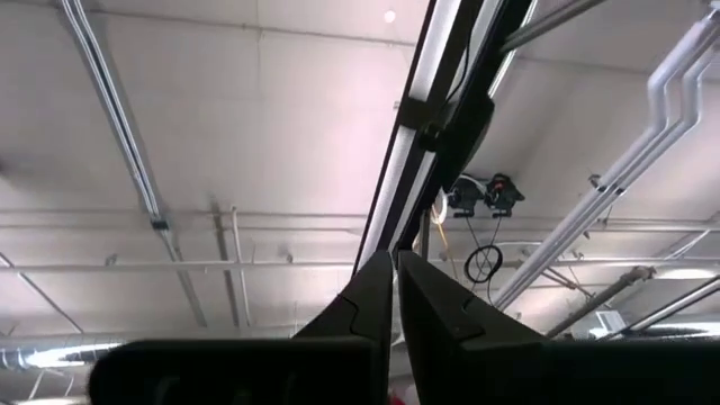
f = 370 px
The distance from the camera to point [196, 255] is 214.2 cm.
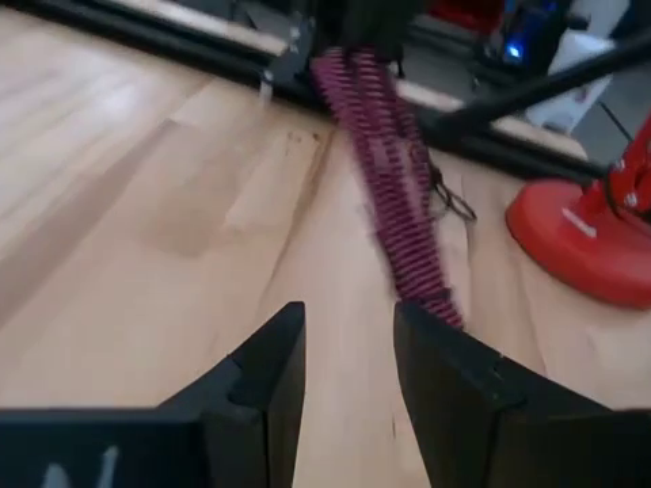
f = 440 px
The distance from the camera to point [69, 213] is 27.1 cm.
